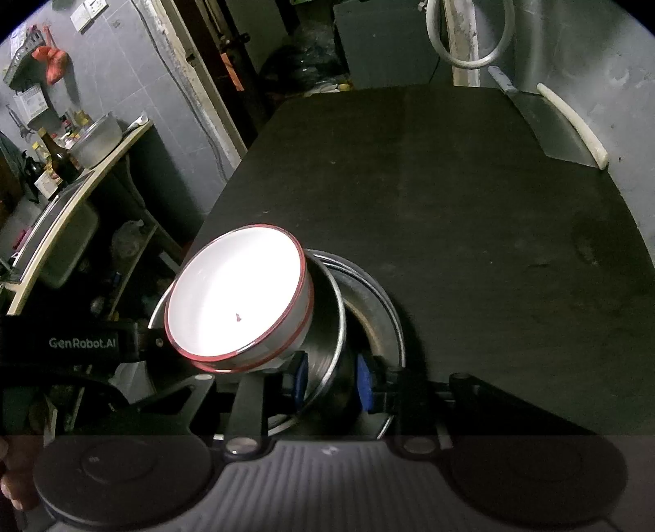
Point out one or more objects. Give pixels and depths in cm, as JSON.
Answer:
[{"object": "white bowl", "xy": [237, 296], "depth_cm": 14.1}, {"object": "dark worktop", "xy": [470, 196], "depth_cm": 27.3}, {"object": "cleaver", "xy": [552, 127], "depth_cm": 30.9}, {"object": "outer steel bowl", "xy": [385, 303], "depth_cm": 17.5}]

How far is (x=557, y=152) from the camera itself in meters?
0.28

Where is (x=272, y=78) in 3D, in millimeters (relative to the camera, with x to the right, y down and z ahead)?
(-337, -1114, 1411)

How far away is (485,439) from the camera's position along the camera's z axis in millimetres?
52

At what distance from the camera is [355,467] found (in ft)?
0.16

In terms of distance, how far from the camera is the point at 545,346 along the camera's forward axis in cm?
17.9

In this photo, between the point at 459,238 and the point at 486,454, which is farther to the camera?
the point at 459,238

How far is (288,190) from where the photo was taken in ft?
1.11

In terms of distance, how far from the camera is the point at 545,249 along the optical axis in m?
0.22

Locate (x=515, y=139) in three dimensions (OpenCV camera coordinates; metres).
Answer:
(0.234, -0.179, 0.312)

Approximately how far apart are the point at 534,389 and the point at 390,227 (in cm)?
18.3

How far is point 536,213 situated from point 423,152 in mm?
150

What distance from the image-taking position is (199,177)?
1.00 meters

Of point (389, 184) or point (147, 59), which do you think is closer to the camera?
point (389, 184)

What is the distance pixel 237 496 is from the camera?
39 mm

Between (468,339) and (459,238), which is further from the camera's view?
(459,238)

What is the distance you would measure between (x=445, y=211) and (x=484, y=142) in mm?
143

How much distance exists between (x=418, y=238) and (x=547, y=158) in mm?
221
